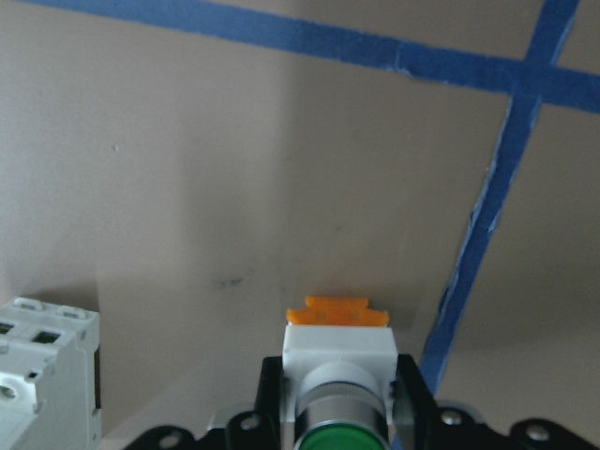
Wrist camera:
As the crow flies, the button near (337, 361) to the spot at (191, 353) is 2.9 inches.
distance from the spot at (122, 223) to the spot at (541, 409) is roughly 7.3 inches
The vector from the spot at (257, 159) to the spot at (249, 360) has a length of 3.4 inches.
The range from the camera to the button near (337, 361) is 5.5 inches.
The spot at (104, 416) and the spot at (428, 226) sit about 6.6 inches from each other.
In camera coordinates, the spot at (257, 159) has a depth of 5.9 inches.
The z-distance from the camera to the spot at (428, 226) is 6.1 inches.
